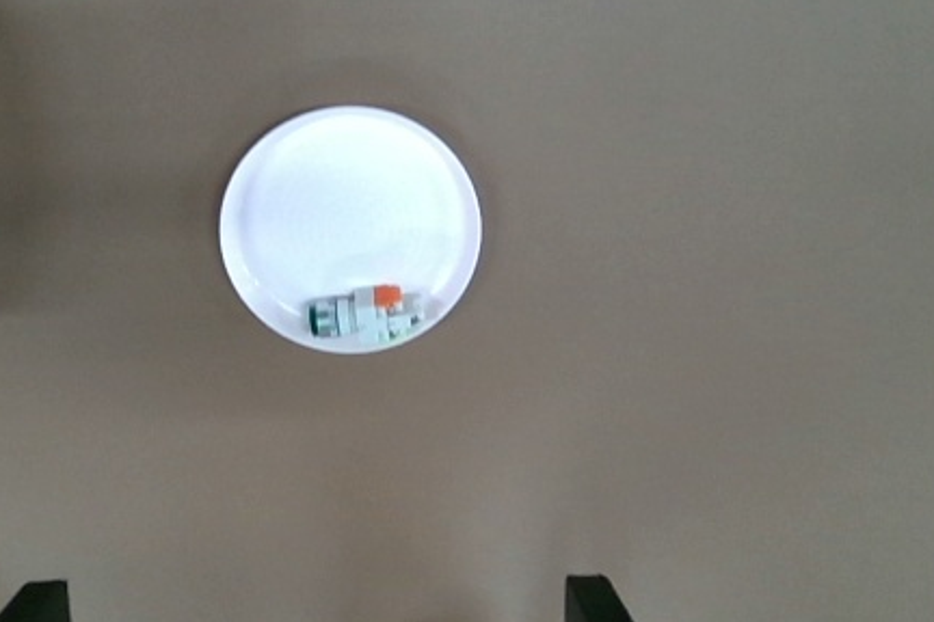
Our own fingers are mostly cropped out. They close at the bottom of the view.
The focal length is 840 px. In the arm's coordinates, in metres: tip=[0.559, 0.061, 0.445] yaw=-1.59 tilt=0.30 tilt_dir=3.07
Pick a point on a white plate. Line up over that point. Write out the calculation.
White plate: at (349, 199)
Spot straight below the gripper: (361, 117)
Gap right in the image ≈ -0.009 m
Gap up in the image ≈ -0.059 m
Image right, in the arm's axes = (cos(yaw), sin(yaw)) = (cos(-1.59), sin(-1.59)) = (-0.019, -1.000)
Image up, in the arm's axes = (-sin(yaw), cos(yaw)) = (1.000, -0.019)
Move = gap right · image right + gap up · image up = -0.009 · (-0.019, -1.000) + (-0.059) · (1.000, -0.019) = (-0.059, 0.010) m
Goal = tip + move = (0.559, 0.061) + (-0.059, 0.010) = (0.500, 0.071) m
Length of the move = √((-0.059)² + 0.010²) = 0.060 m
Already lined up (within 0.02 m)? 0.060 ≥ 0.02, so no
